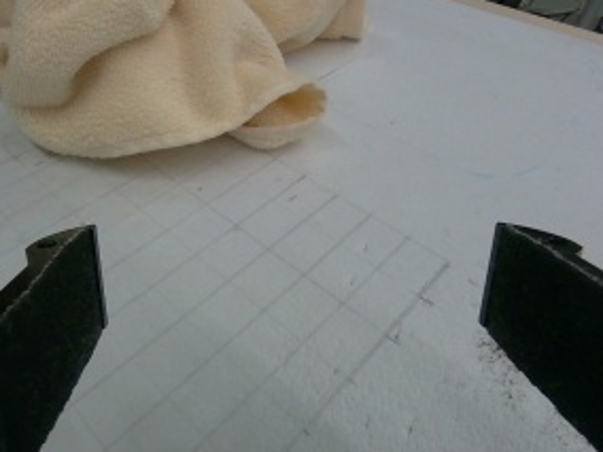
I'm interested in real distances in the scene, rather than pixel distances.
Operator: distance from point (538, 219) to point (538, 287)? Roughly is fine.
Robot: about 15 centimetres
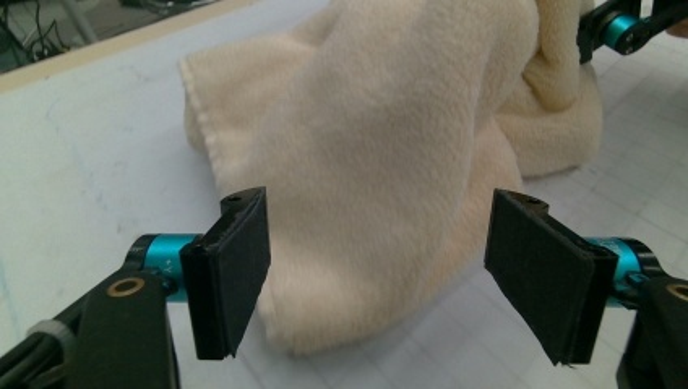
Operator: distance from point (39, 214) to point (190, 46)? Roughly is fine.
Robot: about 19 centimetres
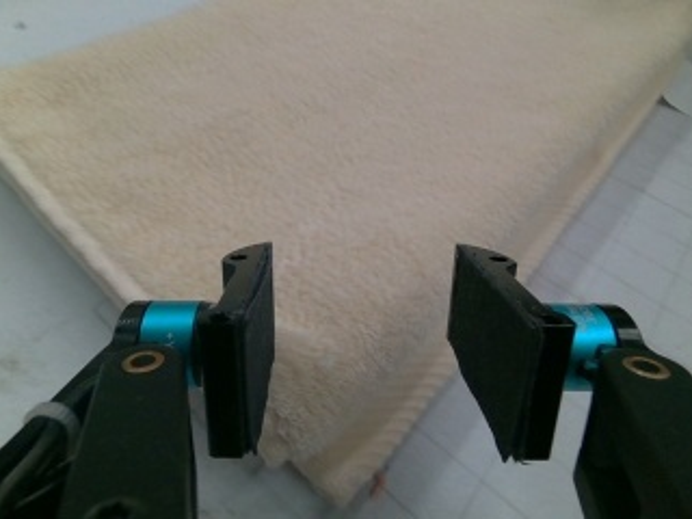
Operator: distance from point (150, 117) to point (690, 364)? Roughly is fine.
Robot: about 22 centimetres
